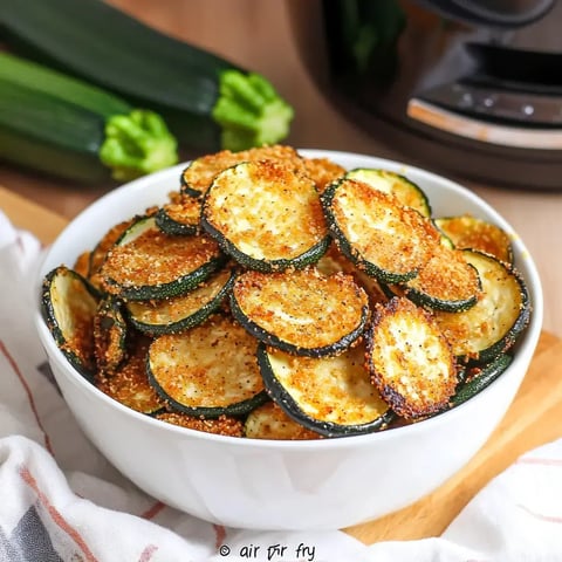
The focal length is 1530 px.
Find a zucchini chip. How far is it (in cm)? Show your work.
Location: (301, 309)
Opposite edges: (231, 300), (367, 319)
Size in the image = sqrt((367 - 231)^2 + (319 - 300)^2) = 137 px
Physical size ≈ 4.4 cm
Distance from the camera = focal length * physical size / size in the image = 1530 * 4.4 / 137 = 49.1 cm
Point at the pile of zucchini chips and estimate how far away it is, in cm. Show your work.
Location: (292, 300)
Opposite edges: (42, 303), (527, 300)
Size in the image = sqrt((527 - 42)^2 + (303 - 300)^2) = 485 px
Physical size ≈ 16.0 cm
Distance from the camera = focal length * physical size / size in the image = 1530 * 16.0 / 485 = 50.5 cm
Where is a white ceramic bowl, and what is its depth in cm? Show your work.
Location: (286, 466)
Opposite edges: (64, 396), (497, 420)
Size in the image = sqrt((497 - 64)^2 + (420 - 396)^2) = 434 px
Physical size ≈ 13.9 cm
Distance from the camera = focal length * physical size / size in the image = 1530 * 13.9 / 434 = 49.0 cm
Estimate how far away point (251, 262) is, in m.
0.493
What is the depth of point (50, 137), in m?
0.736
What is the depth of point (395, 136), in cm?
70.9
